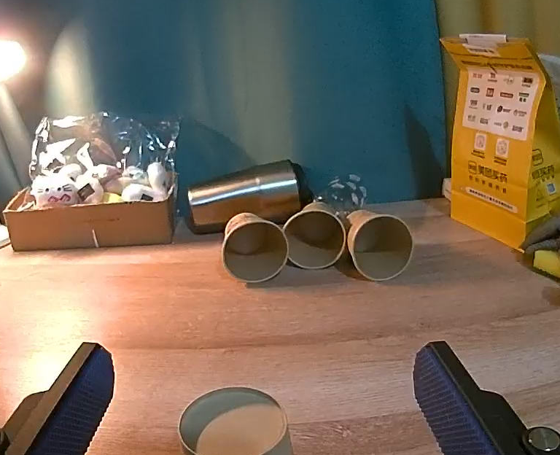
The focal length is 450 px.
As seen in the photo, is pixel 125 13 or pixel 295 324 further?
pixel 125 13

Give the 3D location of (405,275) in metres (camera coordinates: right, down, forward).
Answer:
(0.141, 0.054, 0.496)

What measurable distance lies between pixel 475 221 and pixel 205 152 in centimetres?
42.5

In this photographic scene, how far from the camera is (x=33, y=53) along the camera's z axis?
587mm

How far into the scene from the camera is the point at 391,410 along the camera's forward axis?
0.310 m

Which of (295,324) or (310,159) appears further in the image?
(310,159)

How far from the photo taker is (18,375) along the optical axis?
34.7 centimetres

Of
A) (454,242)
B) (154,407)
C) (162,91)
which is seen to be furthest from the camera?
(162,91)

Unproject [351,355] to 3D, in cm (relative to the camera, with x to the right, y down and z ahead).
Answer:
(6.2, 11.0, 37.6)

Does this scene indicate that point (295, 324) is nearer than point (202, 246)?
Yes

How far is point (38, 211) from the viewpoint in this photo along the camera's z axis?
0.575m

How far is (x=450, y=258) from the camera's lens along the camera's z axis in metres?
0.524

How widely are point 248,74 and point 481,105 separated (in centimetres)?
34.2

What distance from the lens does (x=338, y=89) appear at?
2.150 feet

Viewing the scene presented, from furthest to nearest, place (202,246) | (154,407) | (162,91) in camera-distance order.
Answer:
(162,91) → (202,246) → (154,407)

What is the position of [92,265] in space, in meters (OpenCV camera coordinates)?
(-0.246, 0.051, 0.559)

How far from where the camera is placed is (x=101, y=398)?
0.347 ft

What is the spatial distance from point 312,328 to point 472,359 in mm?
151

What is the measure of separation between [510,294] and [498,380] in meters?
0.142

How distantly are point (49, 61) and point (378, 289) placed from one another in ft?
1.886

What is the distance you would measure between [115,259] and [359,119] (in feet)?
1.347

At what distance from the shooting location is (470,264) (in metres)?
0.503

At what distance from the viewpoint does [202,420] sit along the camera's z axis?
0.209 m
